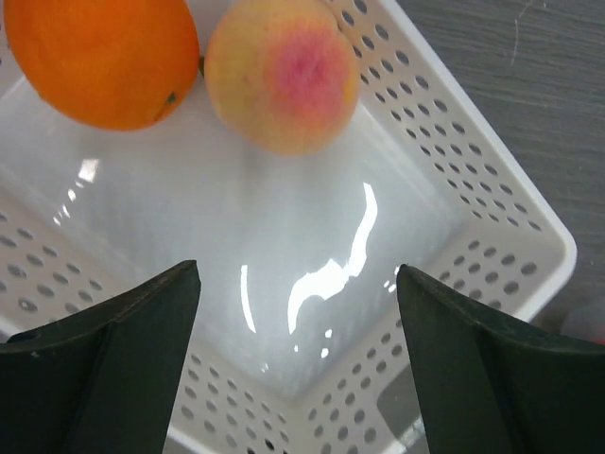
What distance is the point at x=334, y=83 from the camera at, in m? 0.169 m
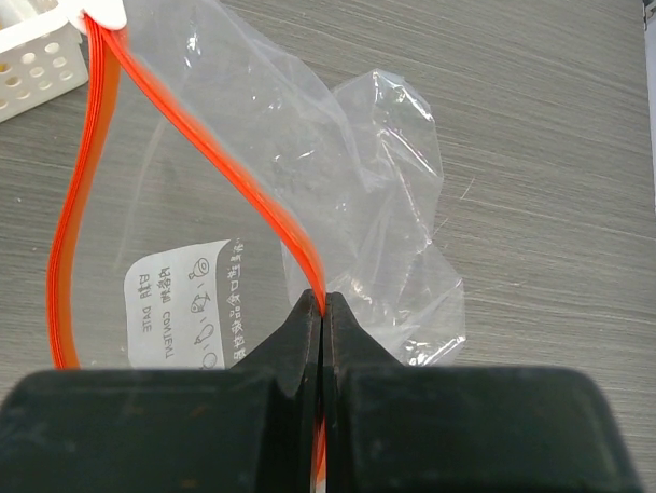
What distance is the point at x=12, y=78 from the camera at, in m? 0.246 m
